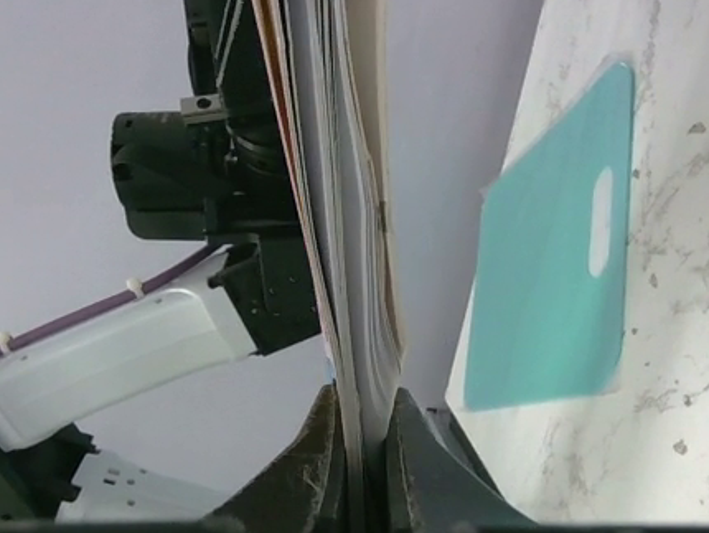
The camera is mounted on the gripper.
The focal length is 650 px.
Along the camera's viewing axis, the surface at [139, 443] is 31.5 inches out.
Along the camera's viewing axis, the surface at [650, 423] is 14.1 inches out.
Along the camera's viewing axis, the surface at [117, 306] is 15.9 inches out.
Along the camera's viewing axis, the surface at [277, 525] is 2.8 inches out.
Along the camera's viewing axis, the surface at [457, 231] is 30.6 inches out.
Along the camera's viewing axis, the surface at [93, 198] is 28.9 inches out.
